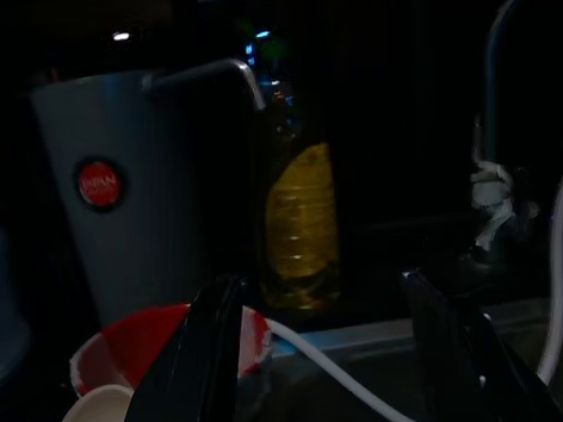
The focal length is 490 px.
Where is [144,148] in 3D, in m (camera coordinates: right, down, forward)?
(-0.111, -0.051, 0.393)

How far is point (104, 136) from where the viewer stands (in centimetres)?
38.3

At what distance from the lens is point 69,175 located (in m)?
0.393

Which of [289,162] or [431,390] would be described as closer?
[431,390]

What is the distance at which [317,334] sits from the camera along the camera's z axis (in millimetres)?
472

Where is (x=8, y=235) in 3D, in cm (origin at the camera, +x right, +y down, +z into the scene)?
(-26.0, 2.3, 45.5)

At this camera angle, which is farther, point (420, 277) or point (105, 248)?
point (105, 248)

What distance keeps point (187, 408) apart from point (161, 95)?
1.176 feet

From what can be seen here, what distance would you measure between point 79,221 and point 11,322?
0.169 meters

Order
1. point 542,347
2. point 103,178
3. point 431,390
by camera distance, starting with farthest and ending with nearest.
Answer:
point 542,347, point 103,178, point 431,390

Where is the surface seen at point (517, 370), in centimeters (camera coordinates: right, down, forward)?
(3.6, 2.4, 7.4)

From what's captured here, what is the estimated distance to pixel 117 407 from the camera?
0.213 m

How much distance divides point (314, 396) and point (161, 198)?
221mm

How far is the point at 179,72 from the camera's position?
368mm

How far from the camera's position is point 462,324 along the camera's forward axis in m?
0.083

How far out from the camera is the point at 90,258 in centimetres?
41.4

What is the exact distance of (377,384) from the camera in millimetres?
459

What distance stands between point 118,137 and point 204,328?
333 millimetres

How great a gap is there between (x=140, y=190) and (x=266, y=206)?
140 millimetres

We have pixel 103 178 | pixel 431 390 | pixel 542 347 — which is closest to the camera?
pixel 431 390

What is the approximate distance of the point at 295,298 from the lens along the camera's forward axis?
1.642 ft

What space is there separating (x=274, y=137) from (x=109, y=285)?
20.2 cm
